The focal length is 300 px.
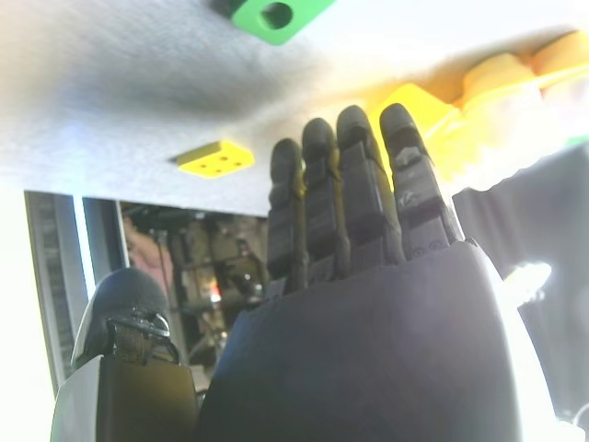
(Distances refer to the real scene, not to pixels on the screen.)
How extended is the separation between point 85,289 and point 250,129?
30.7cm

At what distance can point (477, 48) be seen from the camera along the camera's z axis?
15.4 centimetres

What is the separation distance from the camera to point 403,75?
16.3 centimetres

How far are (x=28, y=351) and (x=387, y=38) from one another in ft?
1.36

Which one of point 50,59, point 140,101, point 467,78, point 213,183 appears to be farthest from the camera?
point 213,183

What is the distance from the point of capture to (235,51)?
118 millimetres

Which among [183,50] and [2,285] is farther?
[2,285]

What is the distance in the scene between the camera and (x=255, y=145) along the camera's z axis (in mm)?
208

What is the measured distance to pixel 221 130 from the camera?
0.584 ft

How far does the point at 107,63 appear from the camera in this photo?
0.355 feet

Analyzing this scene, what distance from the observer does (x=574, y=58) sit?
150 mm

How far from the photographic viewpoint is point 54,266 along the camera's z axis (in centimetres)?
33.0

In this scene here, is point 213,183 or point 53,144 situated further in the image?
point 213,183

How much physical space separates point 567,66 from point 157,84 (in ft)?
0.65

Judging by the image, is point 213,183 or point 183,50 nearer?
point 183,50

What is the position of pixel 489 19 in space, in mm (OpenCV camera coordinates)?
(79, -97, 134)

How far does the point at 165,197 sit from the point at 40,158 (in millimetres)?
113

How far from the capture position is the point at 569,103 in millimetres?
159

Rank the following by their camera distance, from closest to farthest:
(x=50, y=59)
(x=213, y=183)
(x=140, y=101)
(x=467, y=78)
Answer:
(x=50, y=59) → (x=140, y=101) → (x=467, y=78) → (x=213, y=183)

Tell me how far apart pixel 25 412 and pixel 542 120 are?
19.26 inches

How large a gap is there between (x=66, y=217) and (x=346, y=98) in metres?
0.36

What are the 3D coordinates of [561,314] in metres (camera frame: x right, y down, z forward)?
(0.481, 0.154, 0.583)

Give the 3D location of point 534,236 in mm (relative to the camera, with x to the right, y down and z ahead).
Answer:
(460, 2, 633)
